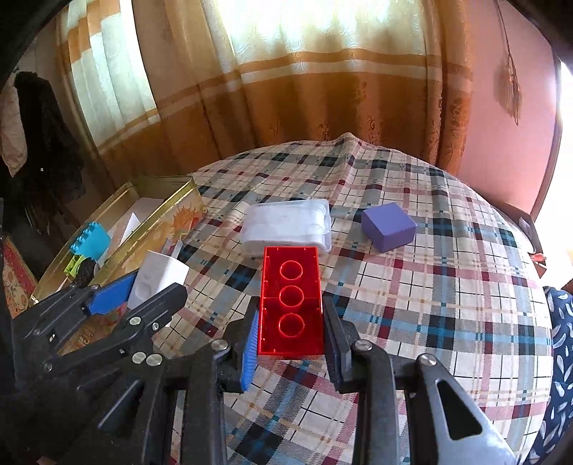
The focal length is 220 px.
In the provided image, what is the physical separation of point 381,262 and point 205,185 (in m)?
0.29

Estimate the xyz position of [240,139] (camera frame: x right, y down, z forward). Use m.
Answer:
(-0.162, -0.359, 0.666)

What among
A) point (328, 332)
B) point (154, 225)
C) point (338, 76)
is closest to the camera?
point (328, 332)

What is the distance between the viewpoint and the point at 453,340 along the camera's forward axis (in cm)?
10.6

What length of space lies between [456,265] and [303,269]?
13.3 centimetres

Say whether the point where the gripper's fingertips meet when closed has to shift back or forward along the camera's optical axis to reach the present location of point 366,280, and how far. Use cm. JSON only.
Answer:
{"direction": "forward", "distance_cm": 3.2}

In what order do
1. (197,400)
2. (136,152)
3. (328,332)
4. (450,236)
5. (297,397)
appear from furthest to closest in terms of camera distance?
(136,152)
(450,236)
(297,397)
(328,332)
(197,400)

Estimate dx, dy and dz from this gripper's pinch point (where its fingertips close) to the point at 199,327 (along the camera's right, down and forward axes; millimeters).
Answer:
(-73, 29, 29)

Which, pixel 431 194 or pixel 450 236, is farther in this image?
pixel 431 194

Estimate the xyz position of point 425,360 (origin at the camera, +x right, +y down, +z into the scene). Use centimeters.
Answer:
(5.1, 4.2, 6.2)

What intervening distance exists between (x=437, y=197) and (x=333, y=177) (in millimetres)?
132

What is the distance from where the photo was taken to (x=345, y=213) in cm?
22.0

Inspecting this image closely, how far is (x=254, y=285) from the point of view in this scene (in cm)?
17.9

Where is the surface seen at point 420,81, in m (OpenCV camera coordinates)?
(0.314, -0.393, 0.339)

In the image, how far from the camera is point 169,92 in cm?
50.2

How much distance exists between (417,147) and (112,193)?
69.23 inches

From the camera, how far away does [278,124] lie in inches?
23.63

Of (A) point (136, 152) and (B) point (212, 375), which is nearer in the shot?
(B) point (212, 375)

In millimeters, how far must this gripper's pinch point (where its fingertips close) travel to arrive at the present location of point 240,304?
57

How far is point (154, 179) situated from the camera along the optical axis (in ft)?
0.93

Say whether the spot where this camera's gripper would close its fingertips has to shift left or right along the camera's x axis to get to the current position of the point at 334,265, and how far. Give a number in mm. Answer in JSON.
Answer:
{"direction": "right", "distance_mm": 36}

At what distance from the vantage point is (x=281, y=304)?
0.11m

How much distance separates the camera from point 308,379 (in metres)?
0.12

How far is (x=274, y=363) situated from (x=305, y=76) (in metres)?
0.61

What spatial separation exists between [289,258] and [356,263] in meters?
0.07

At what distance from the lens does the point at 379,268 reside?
166 mm

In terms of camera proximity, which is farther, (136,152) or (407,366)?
(136,152)
